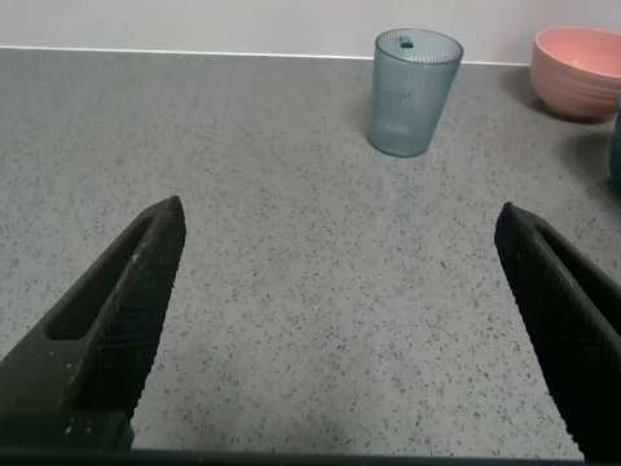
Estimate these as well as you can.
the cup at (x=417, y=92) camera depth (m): 0.392
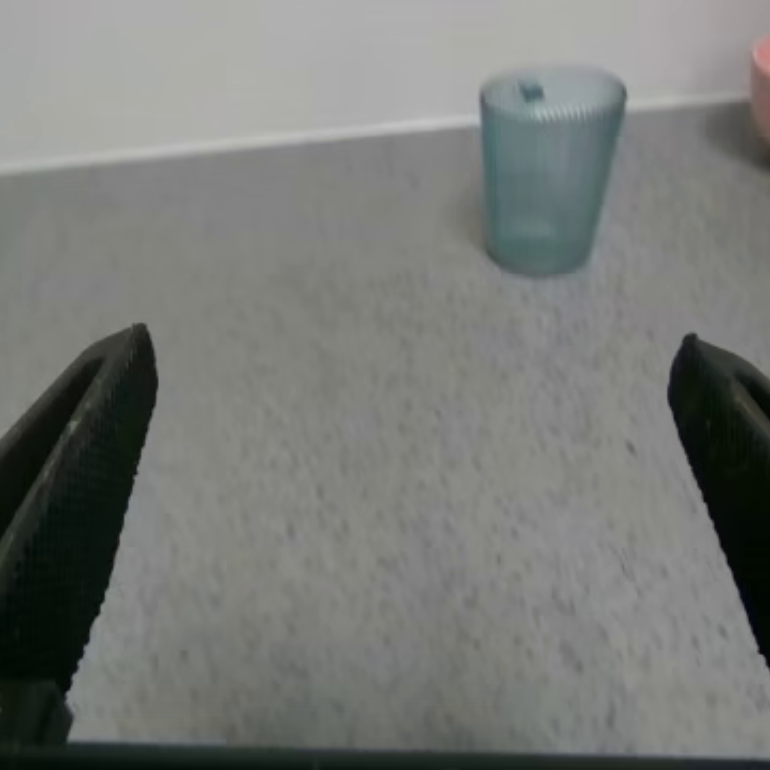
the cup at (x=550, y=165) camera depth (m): 0.393
